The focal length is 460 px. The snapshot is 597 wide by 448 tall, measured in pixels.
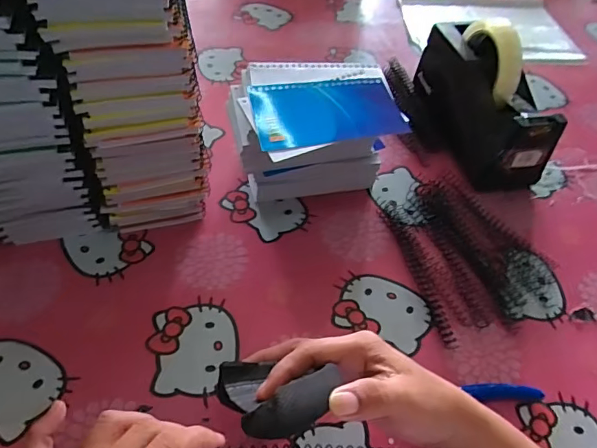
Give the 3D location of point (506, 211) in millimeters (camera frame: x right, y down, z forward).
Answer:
(223, -14, 510)

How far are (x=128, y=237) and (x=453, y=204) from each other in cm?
33.8

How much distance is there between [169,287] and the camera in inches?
16.42

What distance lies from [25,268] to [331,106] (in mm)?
316

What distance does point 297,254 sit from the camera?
0.457 meters

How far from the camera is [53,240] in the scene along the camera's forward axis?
1.425 feet

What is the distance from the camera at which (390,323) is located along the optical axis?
0.425 metres

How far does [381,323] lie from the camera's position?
42.4cm

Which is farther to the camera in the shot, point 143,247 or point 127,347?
point 143,247

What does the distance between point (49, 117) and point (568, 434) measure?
1.550ft

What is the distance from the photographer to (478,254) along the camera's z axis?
473 mm

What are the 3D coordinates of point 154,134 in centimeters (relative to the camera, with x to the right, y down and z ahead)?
(-11.9, -7.4, 37.6)

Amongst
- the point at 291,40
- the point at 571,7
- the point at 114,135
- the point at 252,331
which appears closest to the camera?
the point at 114,135

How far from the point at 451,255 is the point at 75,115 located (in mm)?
364

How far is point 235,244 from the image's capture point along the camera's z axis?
1.492 ft

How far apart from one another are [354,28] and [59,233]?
1.763 ft

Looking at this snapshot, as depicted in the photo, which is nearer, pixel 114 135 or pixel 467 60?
pixel 114 135

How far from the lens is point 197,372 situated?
1.229 ft

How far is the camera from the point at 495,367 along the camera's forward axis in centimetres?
40.9

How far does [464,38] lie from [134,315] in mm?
473

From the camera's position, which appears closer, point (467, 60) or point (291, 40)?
point (467, 60)

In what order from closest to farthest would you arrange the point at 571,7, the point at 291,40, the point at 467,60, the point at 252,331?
the point at 252,331, the point at 467,60, the point at 291,40, the point at 571,7

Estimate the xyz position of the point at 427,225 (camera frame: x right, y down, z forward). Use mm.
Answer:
(134, 2, 491)
